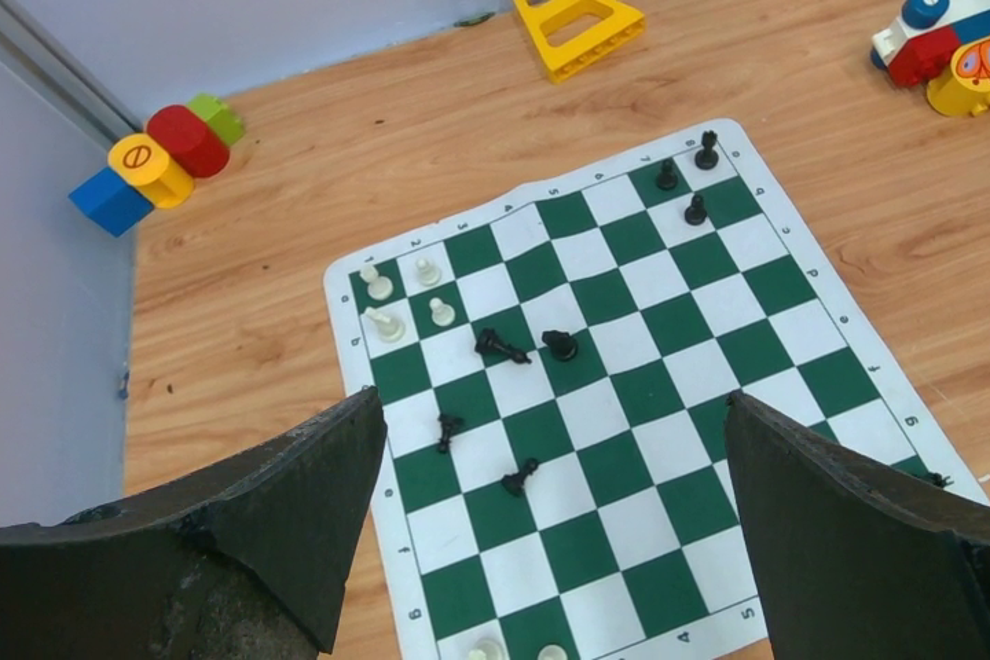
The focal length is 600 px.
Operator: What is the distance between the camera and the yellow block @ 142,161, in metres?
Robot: 0.474 metres
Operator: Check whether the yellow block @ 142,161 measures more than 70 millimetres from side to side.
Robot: no
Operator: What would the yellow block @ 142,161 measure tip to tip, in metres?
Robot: 0.069 metres
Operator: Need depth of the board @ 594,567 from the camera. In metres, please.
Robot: 0.337 metres
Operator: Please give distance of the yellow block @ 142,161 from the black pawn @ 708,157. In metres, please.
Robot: 0.448 metres
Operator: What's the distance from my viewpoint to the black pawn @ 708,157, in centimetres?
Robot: 43.8 centimetres
